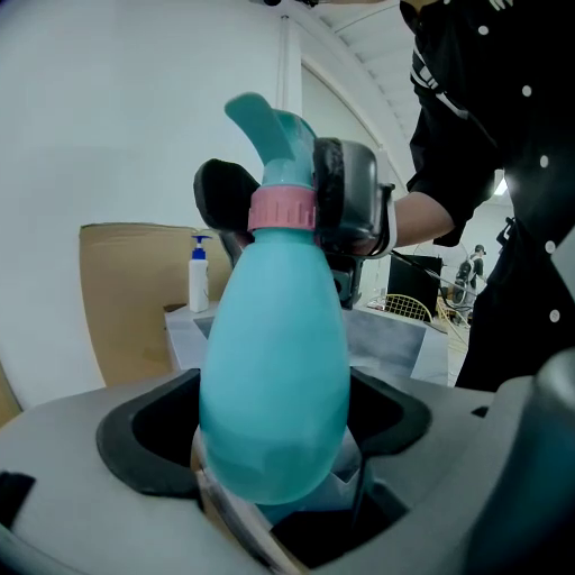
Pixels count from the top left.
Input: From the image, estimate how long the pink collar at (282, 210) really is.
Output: Approx. 1.0 inches
